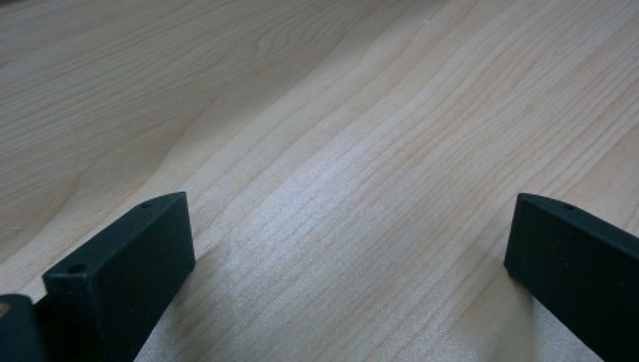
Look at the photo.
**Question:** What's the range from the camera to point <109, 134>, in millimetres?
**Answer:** Its depth is about 173 millimetres.

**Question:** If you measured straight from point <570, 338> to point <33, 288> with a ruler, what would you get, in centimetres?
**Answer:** About 19.6 centimetres.

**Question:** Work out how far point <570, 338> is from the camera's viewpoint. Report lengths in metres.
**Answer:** Close to 0.110 metres.

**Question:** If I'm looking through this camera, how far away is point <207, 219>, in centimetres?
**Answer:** I'd say 14.4 centimetres.

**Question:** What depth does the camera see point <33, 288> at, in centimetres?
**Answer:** I'd say 12.5 centimetres.

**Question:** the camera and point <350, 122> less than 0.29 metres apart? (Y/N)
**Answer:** Y

